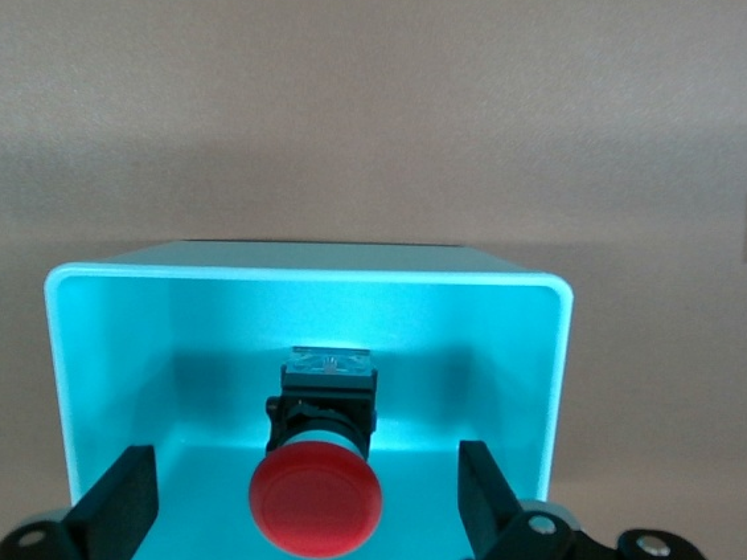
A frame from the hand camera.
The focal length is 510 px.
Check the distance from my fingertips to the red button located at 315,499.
approximately 2.5 cm

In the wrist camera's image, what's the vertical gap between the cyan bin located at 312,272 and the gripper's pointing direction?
up by 6.2 cm

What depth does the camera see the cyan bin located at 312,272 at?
approximately 13.7 cm

